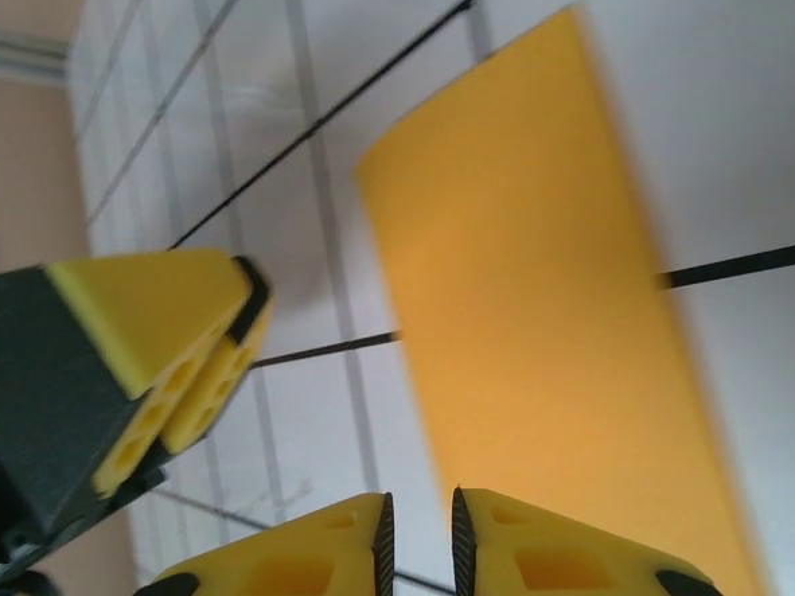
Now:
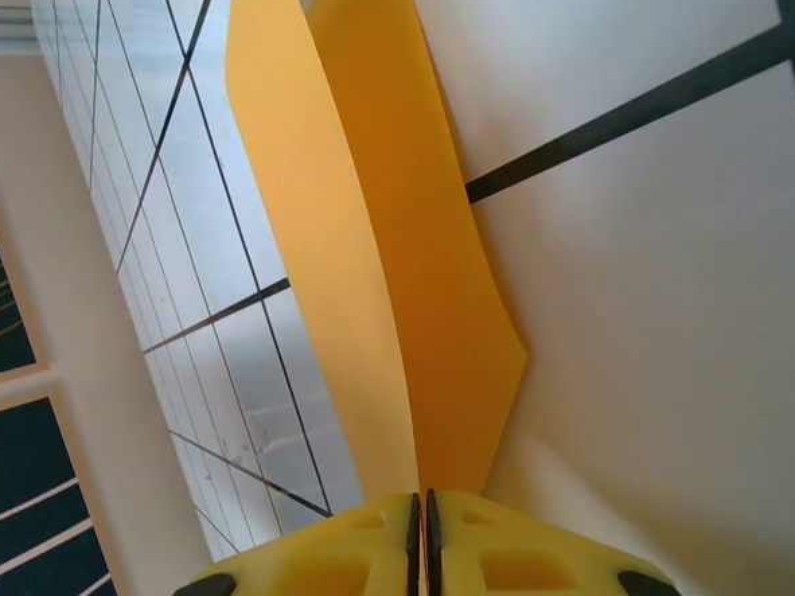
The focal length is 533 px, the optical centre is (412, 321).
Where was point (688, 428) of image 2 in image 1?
out of view
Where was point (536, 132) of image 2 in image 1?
[746, 244]
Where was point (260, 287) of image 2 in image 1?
[347, 338]
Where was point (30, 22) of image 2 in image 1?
[62, 56]
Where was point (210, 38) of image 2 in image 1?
[358, 112]
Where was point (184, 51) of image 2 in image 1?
[316, 118]
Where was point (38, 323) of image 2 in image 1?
hidden
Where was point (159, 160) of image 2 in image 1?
[227, 208]
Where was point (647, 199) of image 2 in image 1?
out of view
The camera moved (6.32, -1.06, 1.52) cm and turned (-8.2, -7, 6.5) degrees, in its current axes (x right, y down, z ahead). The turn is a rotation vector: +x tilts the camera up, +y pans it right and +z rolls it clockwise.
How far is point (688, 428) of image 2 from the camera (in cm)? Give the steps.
Match in image 1: out of view, so can't triangulate
Depth ≈ 8.0 cm
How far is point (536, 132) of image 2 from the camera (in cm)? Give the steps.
Match in image 1: (746, 244)
Lens distortion: small
Corrected for the turn = (746, 244) rotated by (8.2, 7, -6.5) degrees = (843, 106)
Parallax in x = 843 - 536 = 307 px
Pixels from centre = 843 - 412 = 431 px
Depth = (focal length · move right - pixels from centre · move ahead) / parallax = (533 · 6.32 - 431 · 1.52) / 307 = (3368.56 - 655.12) / 307 = 2713.44 / 307 = 8.8 cm
